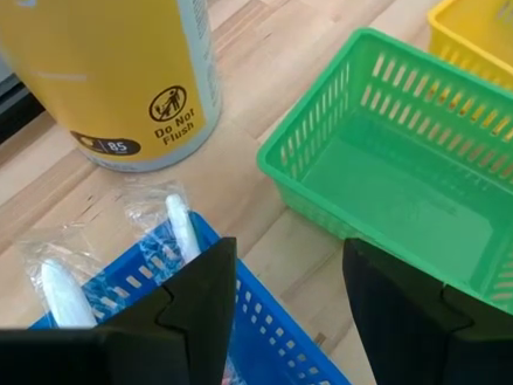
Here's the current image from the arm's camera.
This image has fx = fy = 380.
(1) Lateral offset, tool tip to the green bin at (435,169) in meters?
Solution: right: 0.103 m
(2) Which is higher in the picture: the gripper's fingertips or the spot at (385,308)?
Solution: the gripper's fingertips
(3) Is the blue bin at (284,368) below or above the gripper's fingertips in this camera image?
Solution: below
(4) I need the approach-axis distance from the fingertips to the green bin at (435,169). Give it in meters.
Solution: approx. 0.136 m
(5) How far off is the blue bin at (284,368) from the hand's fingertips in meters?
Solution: approx. 0.096 m
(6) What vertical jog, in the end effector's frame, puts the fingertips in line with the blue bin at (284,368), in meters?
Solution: down: 0.085 m
